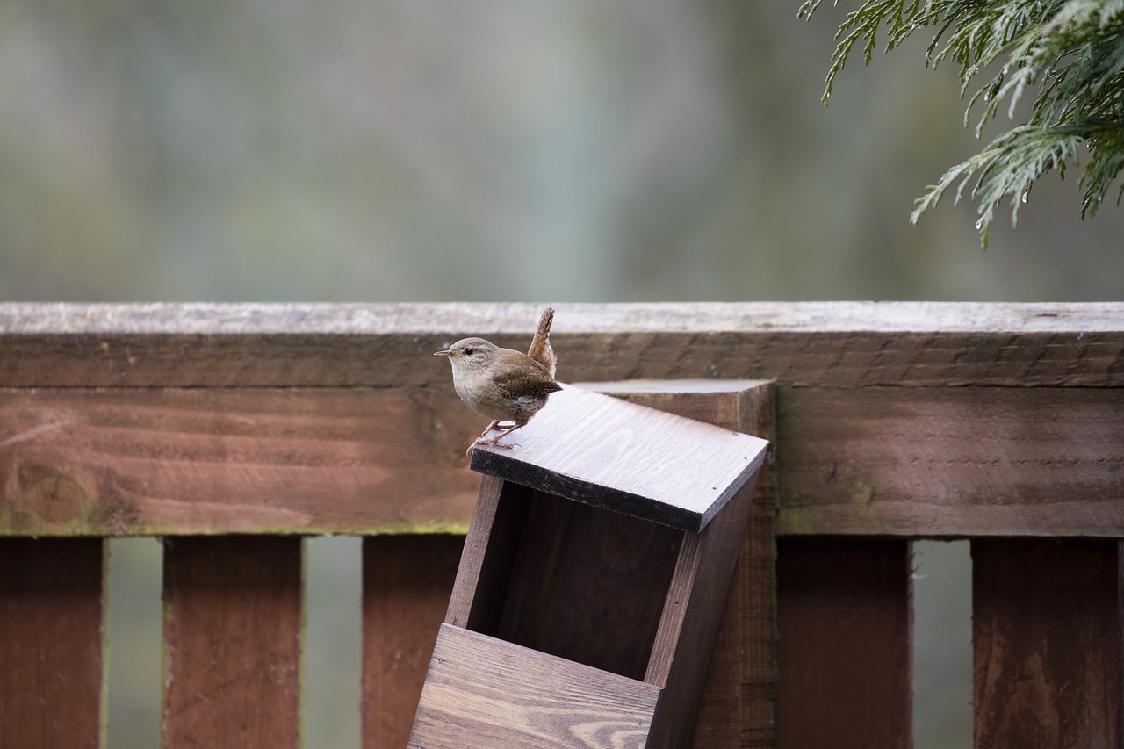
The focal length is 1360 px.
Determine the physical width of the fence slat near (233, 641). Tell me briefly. Somewhere near 3.2 inches.
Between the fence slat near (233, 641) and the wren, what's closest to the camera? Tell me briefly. The wren is closer.
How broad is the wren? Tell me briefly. I'd estimate 2.1 inches.
